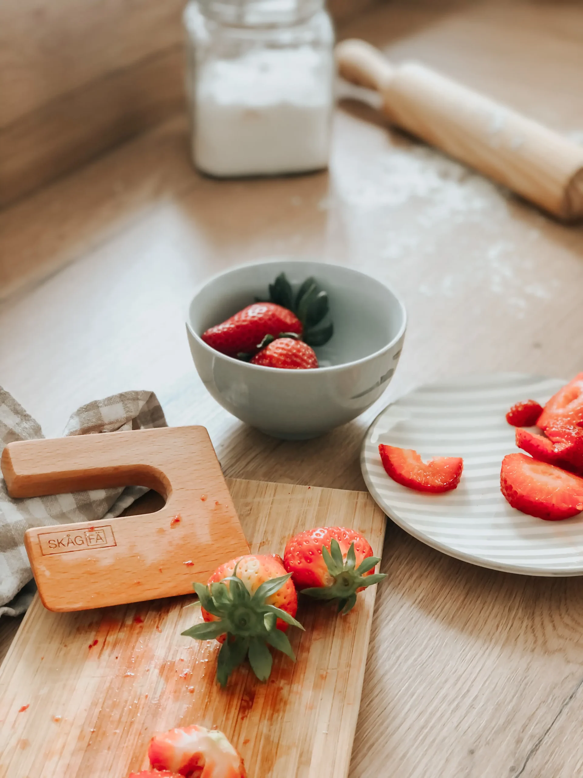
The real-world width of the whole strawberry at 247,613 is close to 4.4 cm.
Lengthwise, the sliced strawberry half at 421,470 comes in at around 4.1 cm.
